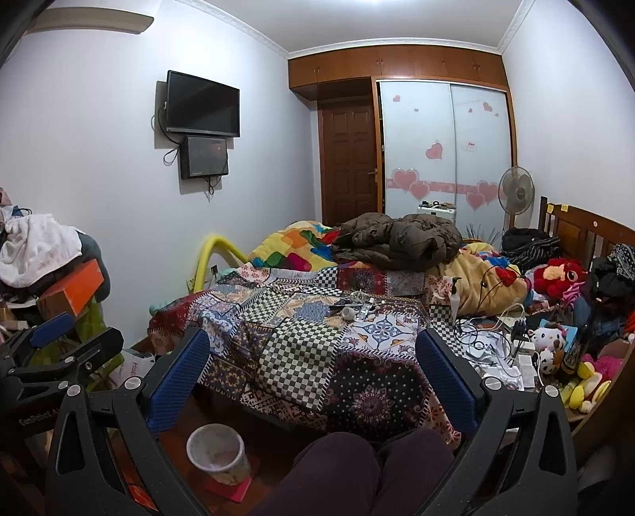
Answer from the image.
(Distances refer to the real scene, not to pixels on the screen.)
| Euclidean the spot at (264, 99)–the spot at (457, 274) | 7.5 feet |
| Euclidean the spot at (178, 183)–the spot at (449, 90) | 8.7 feet |
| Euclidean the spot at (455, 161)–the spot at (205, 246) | 8.0 feet |
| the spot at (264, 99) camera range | 6.6 feet |
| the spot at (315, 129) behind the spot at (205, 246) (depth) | 4.7 feet |
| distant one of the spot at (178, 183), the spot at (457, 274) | The spot at (178, 183) |
